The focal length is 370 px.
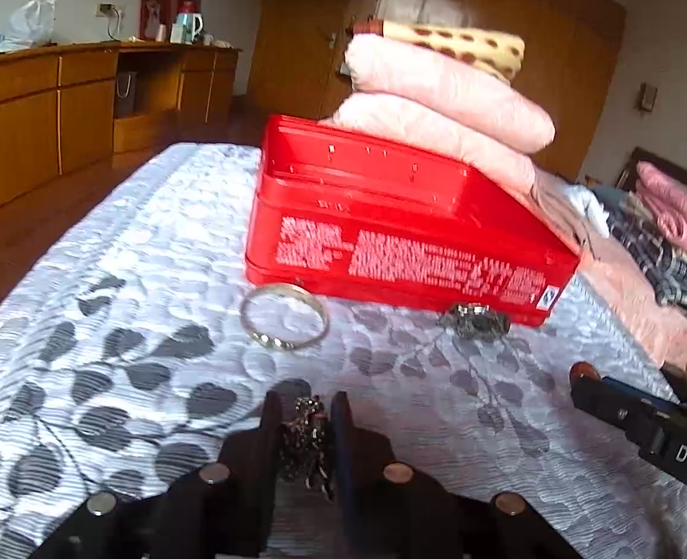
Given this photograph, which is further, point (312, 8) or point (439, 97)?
point (312, 8)

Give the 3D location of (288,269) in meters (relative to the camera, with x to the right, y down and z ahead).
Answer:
(-0.032, -0.006, 0.216)

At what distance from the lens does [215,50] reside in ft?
7.09

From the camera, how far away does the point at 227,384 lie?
15.5 centimetres

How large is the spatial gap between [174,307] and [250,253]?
56 mm

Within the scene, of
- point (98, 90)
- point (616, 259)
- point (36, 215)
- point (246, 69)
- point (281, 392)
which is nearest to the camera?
point (281, 392)

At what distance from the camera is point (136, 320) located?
0.556 feet

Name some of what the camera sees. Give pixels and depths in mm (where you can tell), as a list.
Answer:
- silver bangle [285, 317]
- grey leaf-patterned quilt [94, 353]: 143 mm
- wooden cabinet [34, 112]: 967 mm
- beaded silver chain [305, 444]
- open red tin box [401, 233]: 212 mm
- metal watch band [476, 320]

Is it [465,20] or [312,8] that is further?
[312,8]

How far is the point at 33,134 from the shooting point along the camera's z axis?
3.298ft

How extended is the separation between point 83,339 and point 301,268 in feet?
0.42

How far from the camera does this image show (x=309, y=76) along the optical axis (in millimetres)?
3573

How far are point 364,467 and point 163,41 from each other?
7.455 feet

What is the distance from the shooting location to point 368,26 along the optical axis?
0.95m

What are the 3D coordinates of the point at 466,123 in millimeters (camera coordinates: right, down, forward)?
(367, -462, 981)

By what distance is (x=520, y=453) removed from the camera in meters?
0.16

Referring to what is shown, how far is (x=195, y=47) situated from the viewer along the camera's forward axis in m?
1.89

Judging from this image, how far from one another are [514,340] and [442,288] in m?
0.07
